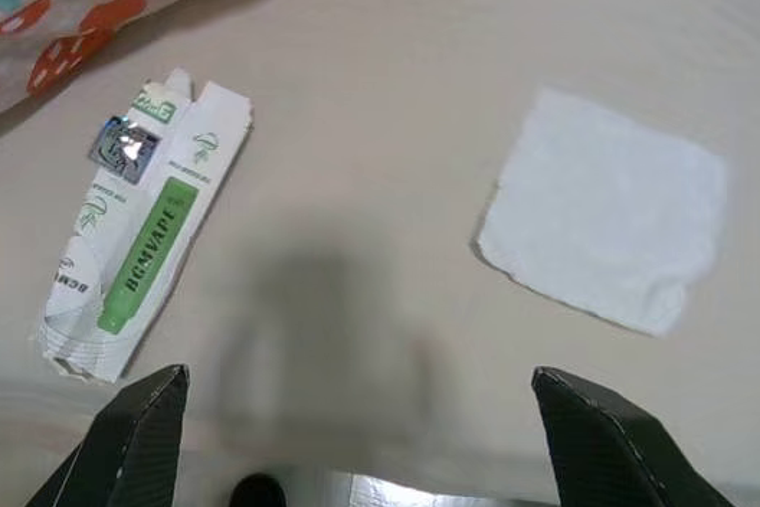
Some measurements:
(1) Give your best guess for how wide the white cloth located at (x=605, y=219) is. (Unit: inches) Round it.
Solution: 4
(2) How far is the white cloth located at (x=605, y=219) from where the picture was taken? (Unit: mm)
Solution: 267
